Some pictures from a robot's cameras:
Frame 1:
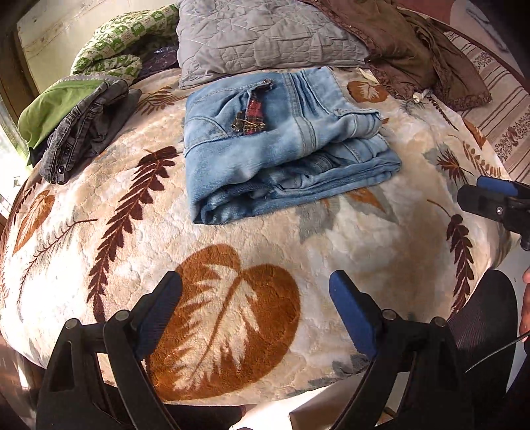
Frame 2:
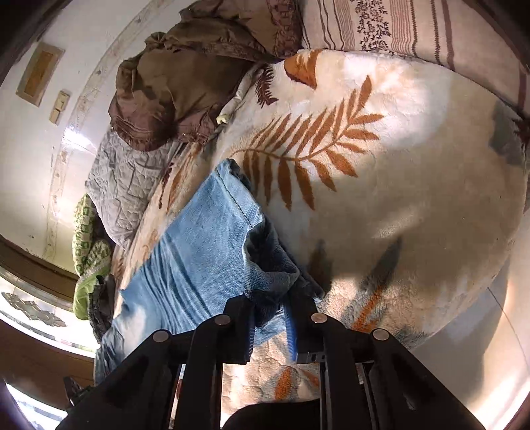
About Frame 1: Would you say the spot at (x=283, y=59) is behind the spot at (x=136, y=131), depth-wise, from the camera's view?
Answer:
yes
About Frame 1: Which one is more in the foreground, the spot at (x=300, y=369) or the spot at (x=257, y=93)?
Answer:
the spot at (x=300, y=369)
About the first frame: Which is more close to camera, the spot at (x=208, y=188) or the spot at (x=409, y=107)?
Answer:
the spot at (x=208, y=188)
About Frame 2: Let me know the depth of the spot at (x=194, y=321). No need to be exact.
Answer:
16cm
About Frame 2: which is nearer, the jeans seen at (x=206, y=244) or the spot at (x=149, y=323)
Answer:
the jeans seen at (x=206, y=244)
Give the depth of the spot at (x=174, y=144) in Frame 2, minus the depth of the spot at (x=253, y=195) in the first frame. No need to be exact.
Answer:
33cm
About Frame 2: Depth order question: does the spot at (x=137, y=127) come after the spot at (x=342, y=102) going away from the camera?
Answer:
yes
